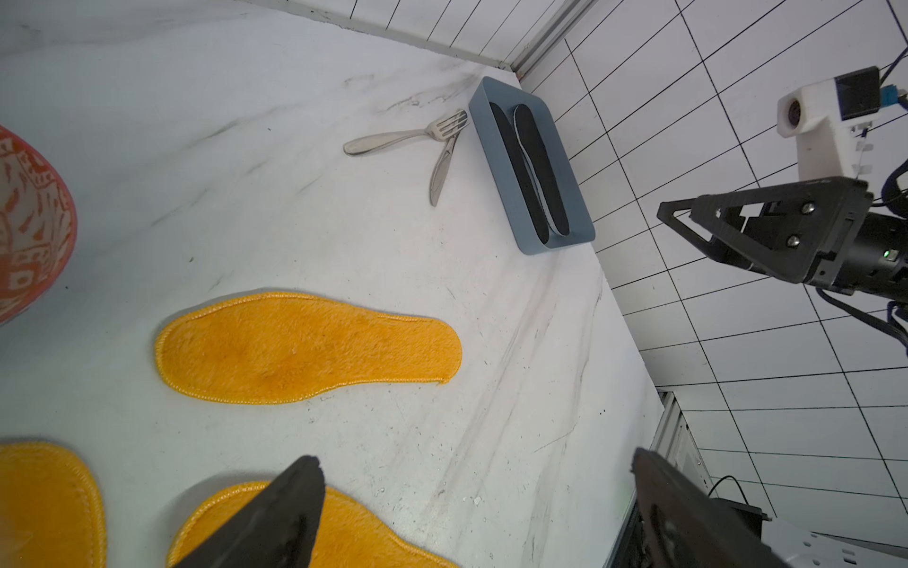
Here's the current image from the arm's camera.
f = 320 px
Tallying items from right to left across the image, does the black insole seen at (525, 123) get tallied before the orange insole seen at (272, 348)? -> yes
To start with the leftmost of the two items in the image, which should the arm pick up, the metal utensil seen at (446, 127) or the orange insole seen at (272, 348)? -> the orange insole
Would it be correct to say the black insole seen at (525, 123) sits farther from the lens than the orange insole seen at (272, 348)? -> yes
